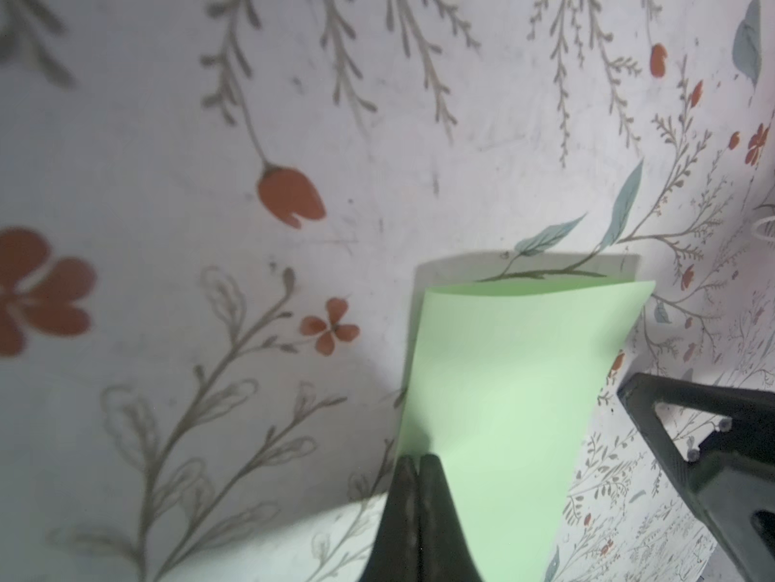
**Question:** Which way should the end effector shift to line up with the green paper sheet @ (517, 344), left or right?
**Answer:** Right.

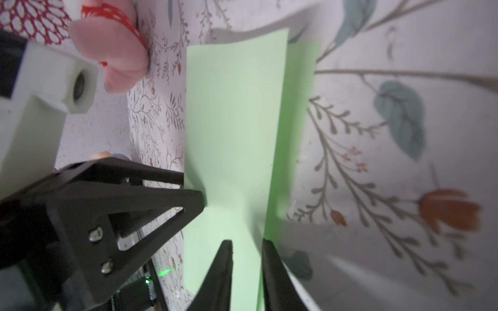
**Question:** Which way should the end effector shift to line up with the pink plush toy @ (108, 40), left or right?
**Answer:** Left.

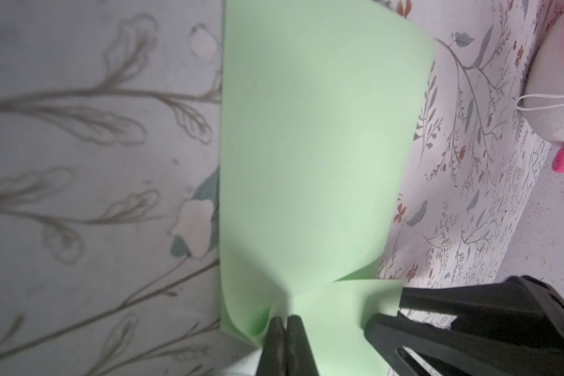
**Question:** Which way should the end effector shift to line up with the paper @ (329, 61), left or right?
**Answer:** Right.

